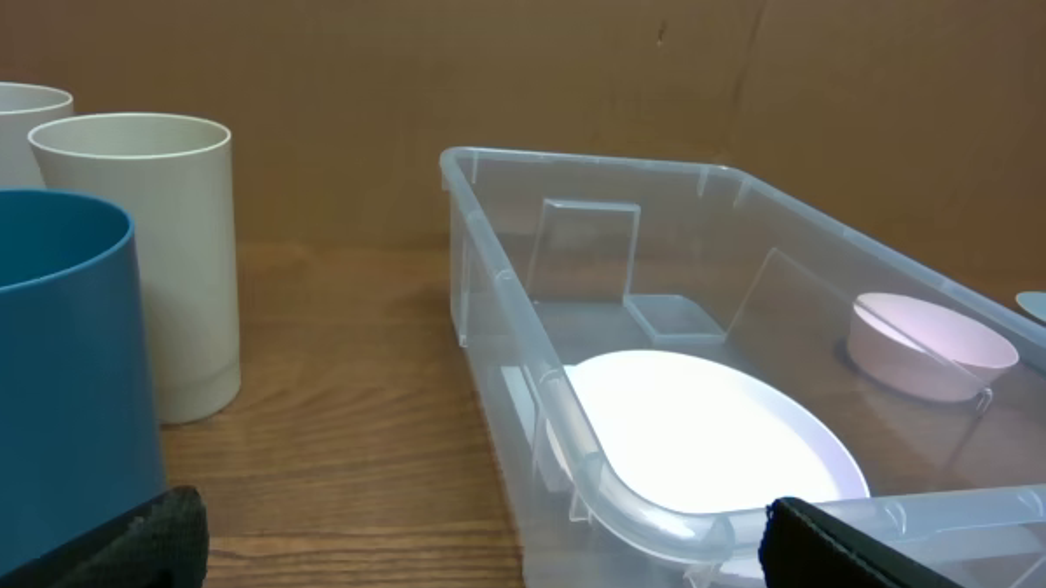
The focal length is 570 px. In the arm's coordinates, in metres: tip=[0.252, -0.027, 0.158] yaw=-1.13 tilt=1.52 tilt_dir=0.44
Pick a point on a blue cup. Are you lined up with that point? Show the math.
Blue cup: at (42, 428)
Going straight down, the gripper lands: below the image
Gap right in the image ~ -0.143 m
Gap up in the image ~ 0.079 m
Image right, in the arm's axes = (cos(yaw), sin(yaw)) = (cos(-1.13), sin(-1.13)) = (0.427, -0.904)
Image up, in the arm's axes = (-sin(yaw), cos(yaw)) = (0.904, 0.427)
Move = gap right * image right + gap up * image up = -0.143 * (0.427, -0.904) + 0.079 * (0.904, 0.427) = (0.010, 0.163) m
Target = tip + move = (0.252, -0.027) + (0.010, 0.163) = (0.262, 0.136) m
Length of the move = sqrt(0.010**2 + 0.163**2) = 0.163 m
Lined up (within 0.02 m)? 0.163 >= 0.02, so no
